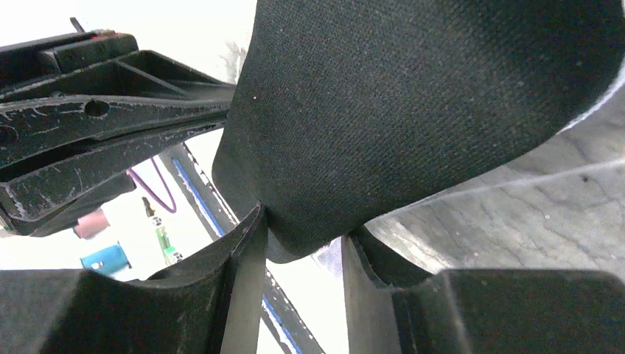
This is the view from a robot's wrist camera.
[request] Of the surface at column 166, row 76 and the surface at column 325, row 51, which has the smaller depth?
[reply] The surface at column 325, row 51 is in front.
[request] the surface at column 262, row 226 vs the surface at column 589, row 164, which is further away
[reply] The surface at column 262, row 226, I'd say.
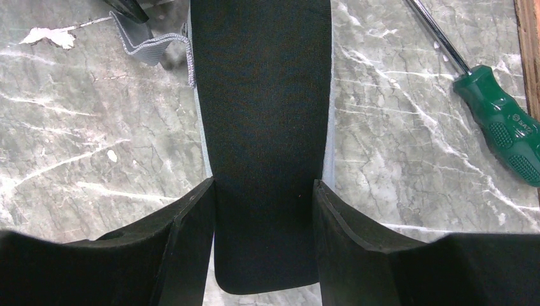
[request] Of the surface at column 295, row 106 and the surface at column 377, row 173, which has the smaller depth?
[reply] The surface at column 295, row 106 is in front.
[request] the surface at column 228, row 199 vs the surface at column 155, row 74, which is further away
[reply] The surface at column 155, row 74, I'd say.
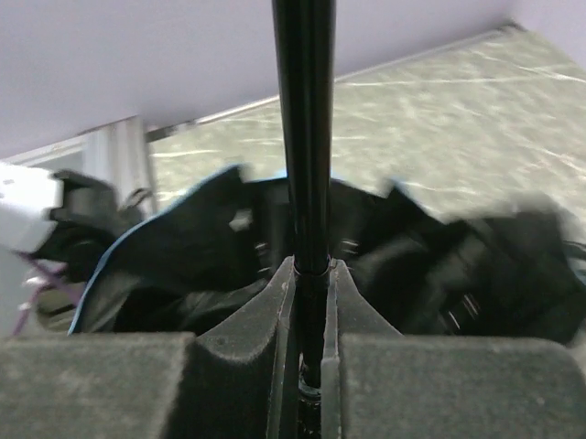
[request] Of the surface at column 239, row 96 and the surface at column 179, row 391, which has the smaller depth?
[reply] The surface at column 179, row 391 is in front.
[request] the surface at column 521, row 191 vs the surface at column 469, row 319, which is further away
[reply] The surface at column 521, row 191, I'd say.
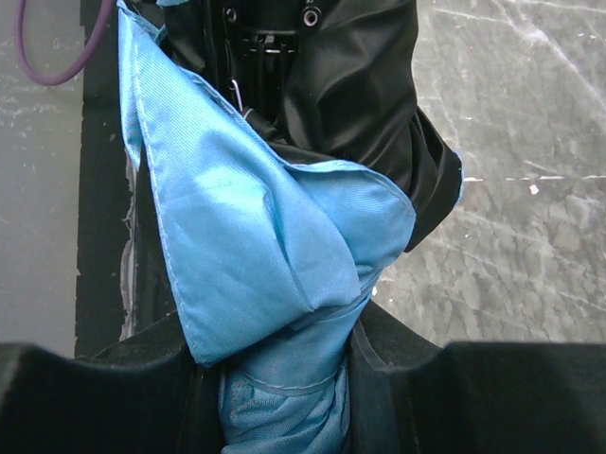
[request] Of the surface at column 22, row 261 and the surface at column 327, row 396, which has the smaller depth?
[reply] The surface at column 327, row 396 is in front.
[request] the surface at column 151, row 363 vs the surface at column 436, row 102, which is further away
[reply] The surface at column 436, row 102, I'd say.
